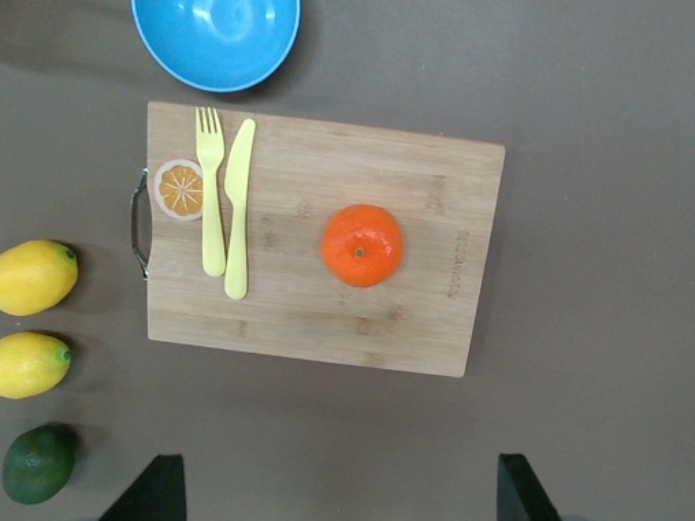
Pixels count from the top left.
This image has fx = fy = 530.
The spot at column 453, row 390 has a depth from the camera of 22.2 inches.
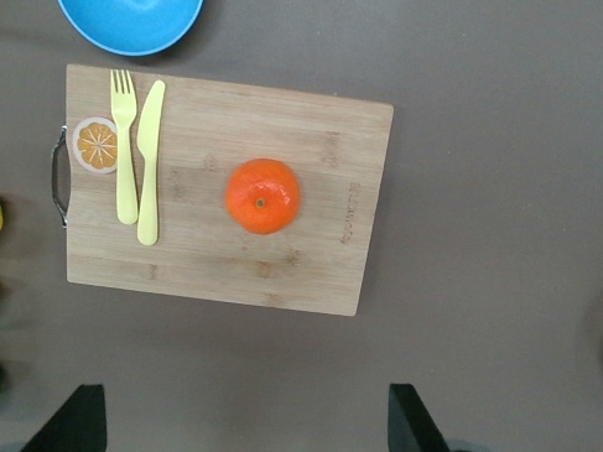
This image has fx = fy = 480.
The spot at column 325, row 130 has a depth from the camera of 19.3 inches.
